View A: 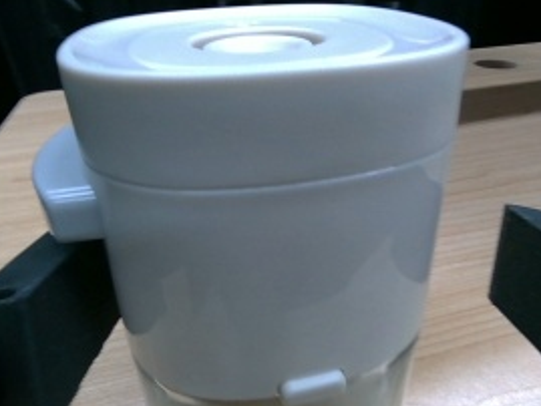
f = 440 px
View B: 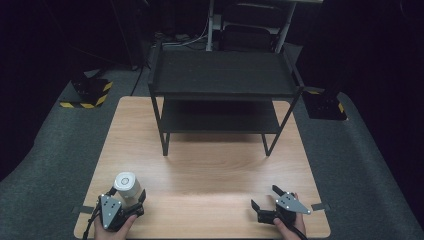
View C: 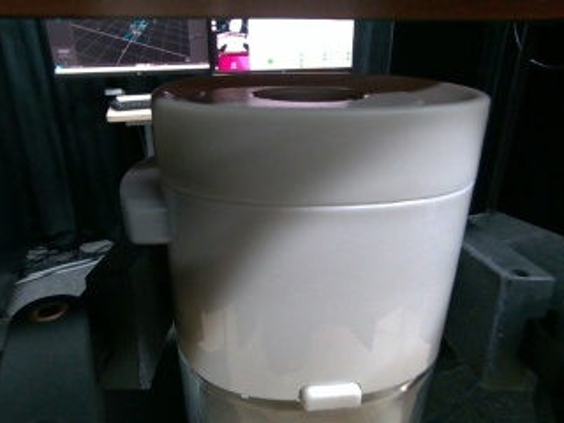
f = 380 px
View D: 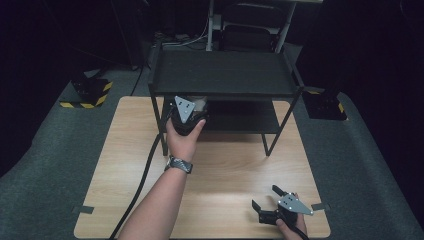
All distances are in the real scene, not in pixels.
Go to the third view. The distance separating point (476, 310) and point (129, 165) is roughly 74.8 inches.
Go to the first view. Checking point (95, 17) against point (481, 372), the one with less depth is point (481, 372).
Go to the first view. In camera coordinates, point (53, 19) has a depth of 51.0 inches.
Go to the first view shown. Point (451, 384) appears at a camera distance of 7.2 inches.
